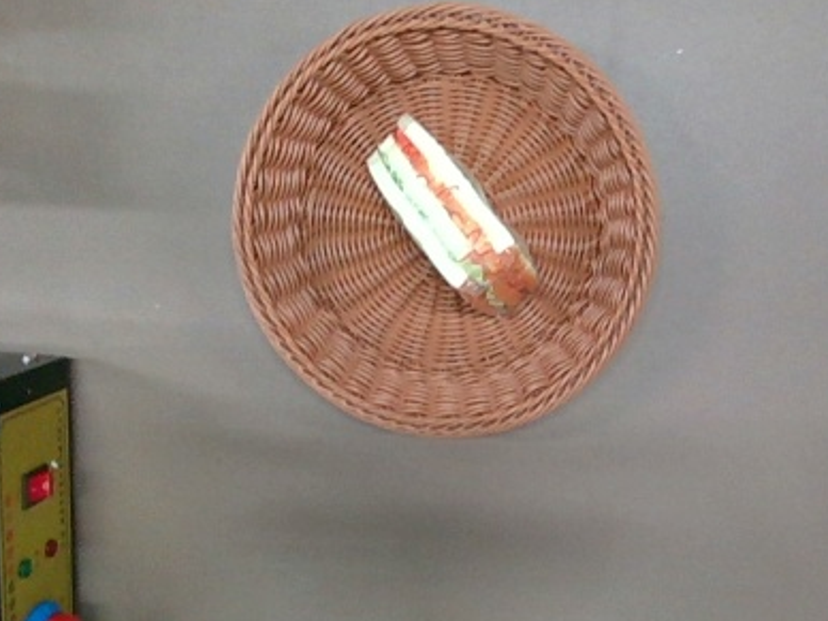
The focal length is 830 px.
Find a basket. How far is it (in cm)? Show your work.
Pixel: (351, 304)
Opposite edges: (444, 5), (444, 436)
Size in pixels = 436 - 5 = 431 px
Actual size ≈ 29.2 cm
Distance from the camera = focal length × actual size / size in pixels = 830 × 29.2 / 431 = 56.2 cm
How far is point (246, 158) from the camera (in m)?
0.554
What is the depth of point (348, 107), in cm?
58.9
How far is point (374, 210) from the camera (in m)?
0.606
